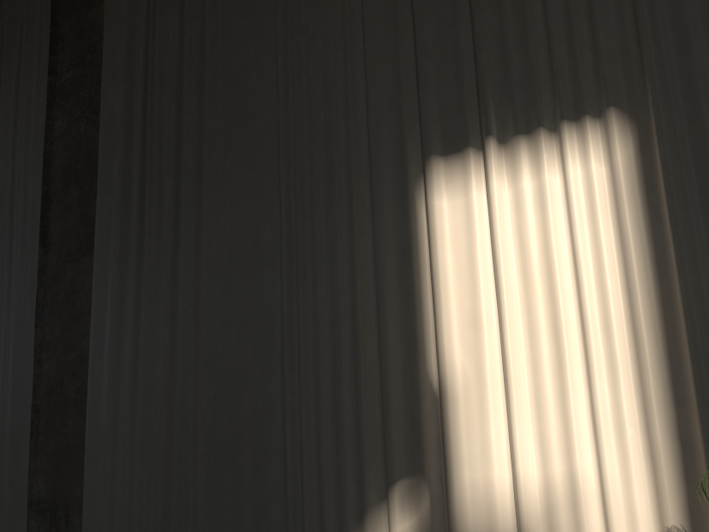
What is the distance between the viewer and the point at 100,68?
992 centimetres

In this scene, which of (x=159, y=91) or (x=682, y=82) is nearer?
(x=682, y=82)

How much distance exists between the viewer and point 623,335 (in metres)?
5.79

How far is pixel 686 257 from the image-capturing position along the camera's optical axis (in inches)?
226

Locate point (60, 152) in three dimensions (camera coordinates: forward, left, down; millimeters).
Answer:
(9860, 3700, -1409)

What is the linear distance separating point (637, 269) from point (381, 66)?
10.7ft

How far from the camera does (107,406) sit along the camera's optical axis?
8.01 metres

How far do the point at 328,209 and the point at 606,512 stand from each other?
12.4 ft

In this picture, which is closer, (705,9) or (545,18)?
(705,9)

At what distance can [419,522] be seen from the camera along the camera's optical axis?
6.06 m

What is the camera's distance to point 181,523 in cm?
721

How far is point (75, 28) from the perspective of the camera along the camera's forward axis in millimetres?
10372

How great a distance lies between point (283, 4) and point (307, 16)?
0.37 metres

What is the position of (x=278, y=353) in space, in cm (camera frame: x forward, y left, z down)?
(727, 73, 85)

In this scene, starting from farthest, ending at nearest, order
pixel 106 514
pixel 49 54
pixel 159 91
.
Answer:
pixel 49 54 → pixel 159 91 → pixel 106 514

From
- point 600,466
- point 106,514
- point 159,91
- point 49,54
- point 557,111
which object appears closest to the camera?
point 600,466

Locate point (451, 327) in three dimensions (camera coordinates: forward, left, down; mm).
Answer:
(6448, -837, 526)

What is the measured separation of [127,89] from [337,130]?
122 inches

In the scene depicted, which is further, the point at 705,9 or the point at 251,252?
the point at 251,252

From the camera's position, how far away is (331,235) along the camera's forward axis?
7.32 metres

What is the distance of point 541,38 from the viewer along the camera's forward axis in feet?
22.7

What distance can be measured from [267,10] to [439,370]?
4.50 m

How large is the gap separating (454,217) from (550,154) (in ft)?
3.15
